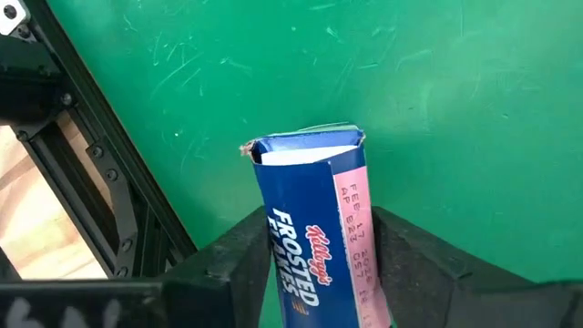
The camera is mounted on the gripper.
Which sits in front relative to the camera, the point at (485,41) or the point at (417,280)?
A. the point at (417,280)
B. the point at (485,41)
A
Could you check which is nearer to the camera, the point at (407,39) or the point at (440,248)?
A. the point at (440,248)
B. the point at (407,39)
A
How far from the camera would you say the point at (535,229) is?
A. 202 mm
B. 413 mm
A
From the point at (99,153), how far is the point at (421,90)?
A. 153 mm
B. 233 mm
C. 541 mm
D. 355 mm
B
